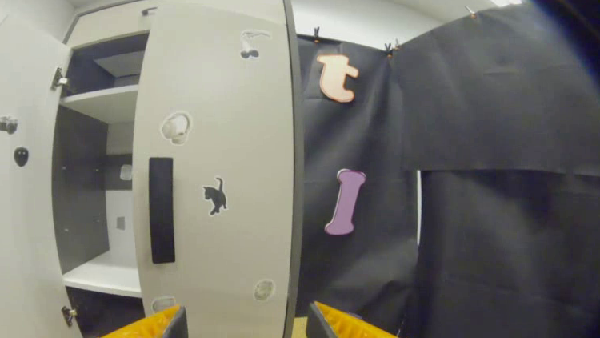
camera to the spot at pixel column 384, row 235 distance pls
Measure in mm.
1050 mm.
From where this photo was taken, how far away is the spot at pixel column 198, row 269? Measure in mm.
316 mm.
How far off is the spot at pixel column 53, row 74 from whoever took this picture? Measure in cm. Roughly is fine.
30 cm.
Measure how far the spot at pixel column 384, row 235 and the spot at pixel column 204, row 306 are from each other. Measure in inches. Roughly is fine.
36 in.
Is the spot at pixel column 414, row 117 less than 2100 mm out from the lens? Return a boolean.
True
